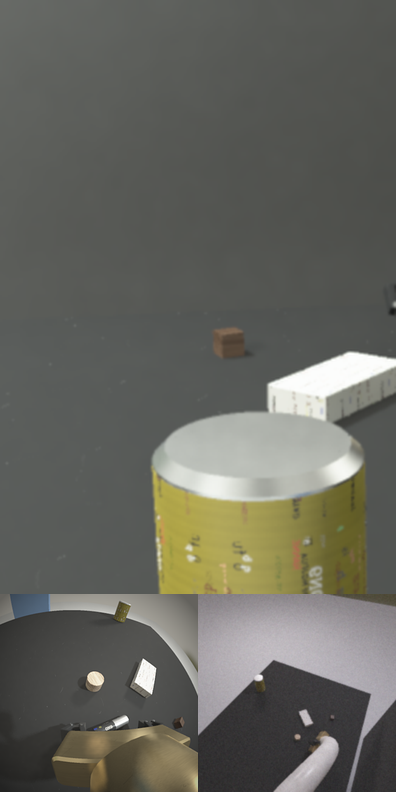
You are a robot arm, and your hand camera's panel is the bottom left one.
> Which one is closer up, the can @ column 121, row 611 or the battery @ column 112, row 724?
battery
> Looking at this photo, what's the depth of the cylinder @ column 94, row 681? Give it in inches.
6.9
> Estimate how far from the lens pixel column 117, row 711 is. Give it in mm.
187
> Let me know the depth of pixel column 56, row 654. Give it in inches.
8.6
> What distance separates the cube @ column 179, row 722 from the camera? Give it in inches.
7.6
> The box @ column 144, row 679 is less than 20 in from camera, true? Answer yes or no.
yes
